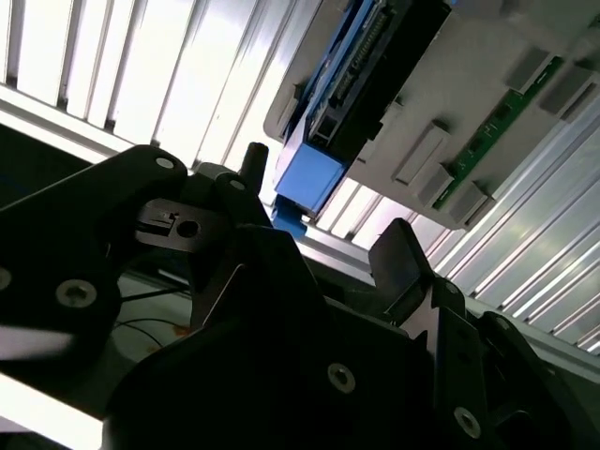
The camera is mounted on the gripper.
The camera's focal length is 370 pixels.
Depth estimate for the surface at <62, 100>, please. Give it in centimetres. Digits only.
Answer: 30.5
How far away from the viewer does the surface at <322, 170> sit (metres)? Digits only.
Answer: 0.159
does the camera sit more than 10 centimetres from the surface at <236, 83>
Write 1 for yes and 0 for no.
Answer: 1
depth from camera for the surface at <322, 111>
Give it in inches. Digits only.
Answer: 6.0
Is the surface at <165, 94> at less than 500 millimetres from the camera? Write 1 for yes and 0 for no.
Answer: 1
